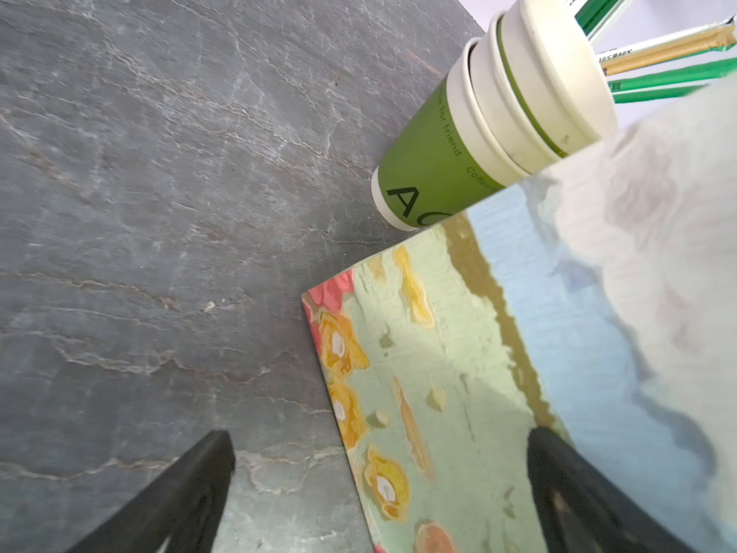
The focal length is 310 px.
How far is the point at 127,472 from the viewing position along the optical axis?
13.5 centimetres

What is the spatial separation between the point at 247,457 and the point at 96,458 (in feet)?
0.199

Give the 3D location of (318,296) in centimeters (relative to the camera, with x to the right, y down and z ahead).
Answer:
(-2.9, 1.1, 17.9)

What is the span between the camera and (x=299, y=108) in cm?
23.5

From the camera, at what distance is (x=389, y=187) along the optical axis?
0.764ft

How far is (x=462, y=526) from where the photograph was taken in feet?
0.408

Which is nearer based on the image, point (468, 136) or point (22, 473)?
point (22, 473)

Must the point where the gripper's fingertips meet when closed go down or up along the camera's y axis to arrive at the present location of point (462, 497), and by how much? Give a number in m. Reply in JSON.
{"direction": "down", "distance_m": 0.031}

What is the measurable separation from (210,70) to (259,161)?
0.062 meters

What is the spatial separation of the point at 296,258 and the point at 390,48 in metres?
0.253

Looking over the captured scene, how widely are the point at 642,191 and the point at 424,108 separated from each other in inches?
6.12

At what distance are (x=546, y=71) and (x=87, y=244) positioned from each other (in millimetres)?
219

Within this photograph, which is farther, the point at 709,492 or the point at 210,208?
the point at 210,208

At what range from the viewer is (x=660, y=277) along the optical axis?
0.226 ft

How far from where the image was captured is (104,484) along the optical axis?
0.428 ft

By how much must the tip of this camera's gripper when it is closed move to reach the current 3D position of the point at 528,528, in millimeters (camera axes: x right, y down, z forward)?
(52, 27, 7)

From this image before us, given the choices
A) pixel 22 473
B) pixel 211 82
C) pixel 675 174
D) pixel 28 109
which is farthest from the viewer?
pixel 211 82

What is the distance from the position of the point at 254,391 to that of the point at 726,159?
0.620ft

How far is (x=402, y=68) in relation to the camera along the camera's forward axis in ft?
1.063

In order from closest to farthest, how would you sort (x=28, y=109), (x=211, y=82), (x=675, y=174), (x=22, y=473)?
1. (x=675, y=174)
2. (x=22, y=473)
3. (x=28, y=109)
4. (x=211, y=82)

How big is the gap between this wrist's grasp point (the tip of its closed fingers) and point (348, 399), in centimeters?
8.2

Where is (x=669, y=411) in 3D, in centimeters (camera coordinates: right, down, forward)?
(6.9, 2.9, 7.0)

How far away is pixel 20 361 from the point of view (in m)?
0.126

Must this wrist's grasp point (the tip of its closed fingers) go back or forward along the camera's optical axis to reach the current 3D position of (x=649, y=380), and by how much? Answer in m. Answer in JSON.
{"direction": "back", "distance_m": 0.022}

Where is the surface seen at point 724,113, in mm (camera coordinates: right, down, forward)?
(69, -30, 59)

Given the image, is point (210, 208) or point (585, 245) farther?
point (210, 208)

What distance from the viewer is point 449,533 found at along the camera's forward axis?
0.131 m
